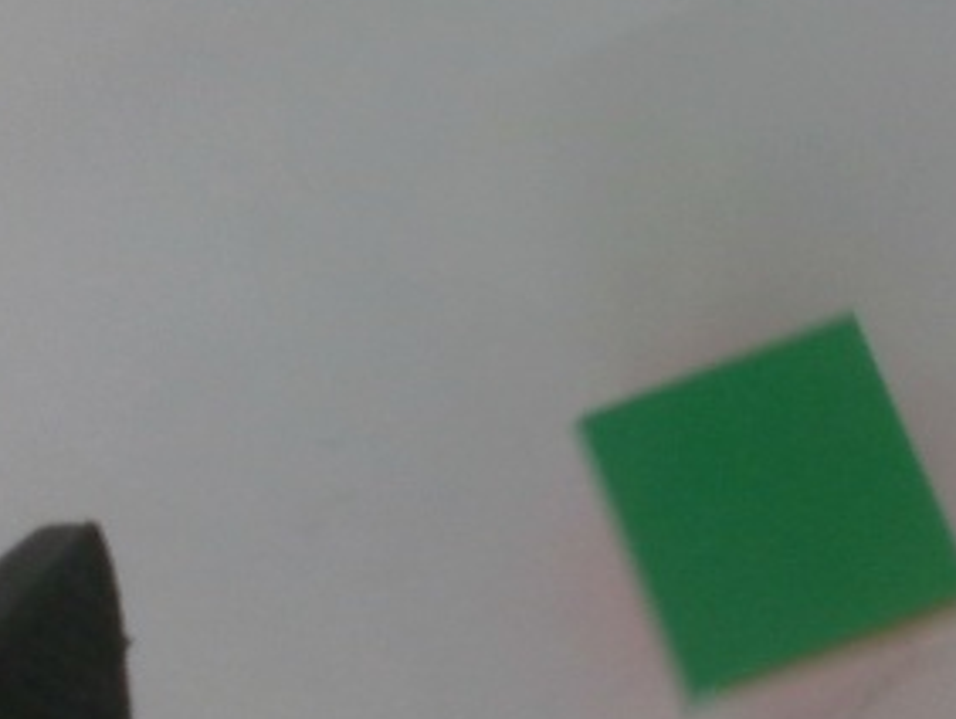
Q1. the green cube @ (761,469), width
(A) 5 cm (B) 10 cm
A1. A

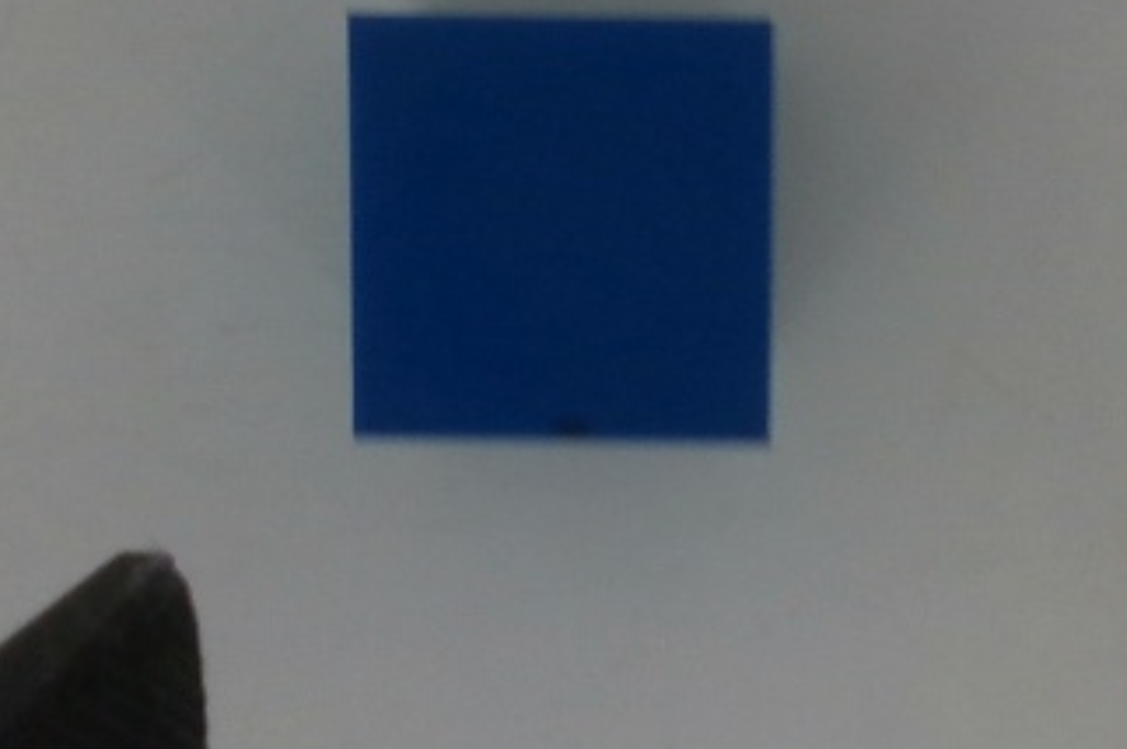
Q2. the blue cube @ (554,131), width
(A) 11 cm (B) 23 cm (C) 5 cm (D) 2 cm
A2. C

